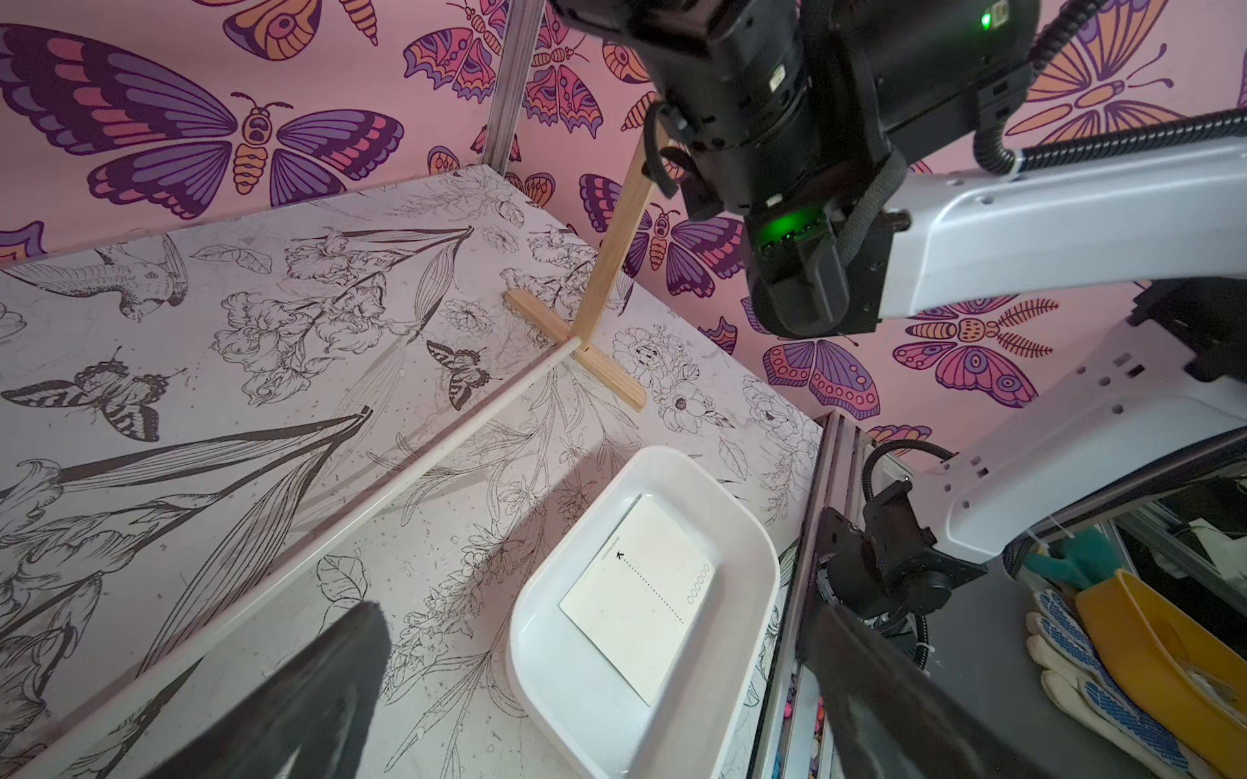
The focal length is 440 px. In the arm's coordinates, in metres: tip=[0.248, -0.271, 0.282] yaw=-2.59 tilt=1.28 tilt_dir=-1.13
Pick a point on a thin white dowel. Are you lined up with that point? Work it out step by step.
Thin white dowel: at (136, 693)
Where the gripper would land, going straight down: (446, 777)
Error right in the image ≈ -0.179 m
Error up in the image ≈ 0.028 m
Image right, in the arm's axes = (cos(yaw), sin(yaw)) = (cos(-2.59), sin(-2.59)) = (-0.852, -0.524)
Image up, in the arm's axes = (-sin(yaw), cos(yaw)) = (0.524, -0.852)
Move = error right · image right + error up · image up = -0.179 · (-0.852, -0.524) + 0.028 · (0.524, -0.852) = (0.167, 0.070) m
Goal = tip + move = (0.248, -0.271) + (0.167, 0.070) = (0.415, -0.201) m
Length of the move = √(0.167² + 0.070²) = 0.181 m
Lined up (within 0.02 m)? 0.181 ≥ 0.02, so no
